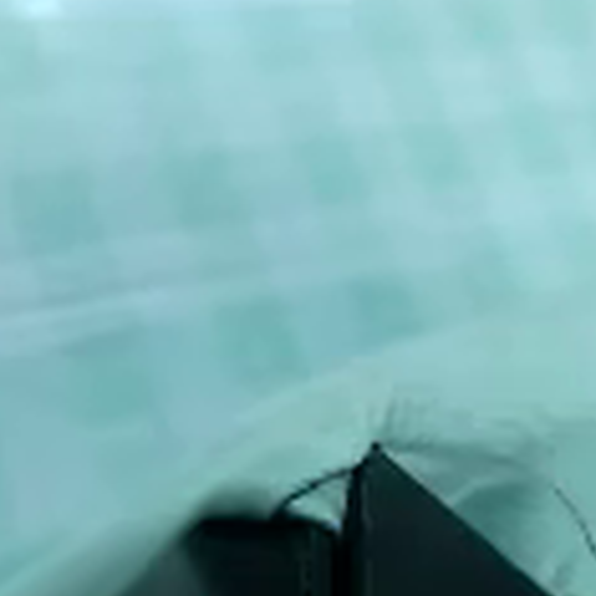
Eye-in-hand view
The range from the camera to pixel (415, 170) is 25 in.
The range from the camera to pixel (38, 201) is 21 in.
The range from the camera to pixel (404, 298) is 24 in.
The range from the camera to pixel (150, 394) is 21 in.
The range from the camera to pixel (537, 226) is 26 in.
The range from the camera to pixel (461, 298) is 24 in.
